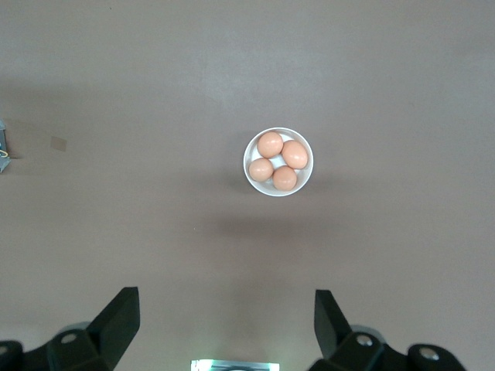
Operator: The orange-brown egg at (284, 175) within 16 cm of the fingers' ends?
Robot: No
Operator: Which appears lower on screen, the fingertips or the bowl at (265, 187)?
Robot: The fingertips
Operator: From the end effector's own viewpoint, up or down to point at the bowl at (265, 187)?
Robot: Up
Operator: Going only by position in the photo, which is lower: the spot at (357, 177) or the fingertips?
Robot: The fingertips
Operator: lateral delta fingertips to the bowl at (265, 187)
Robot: Right 4.3 cm
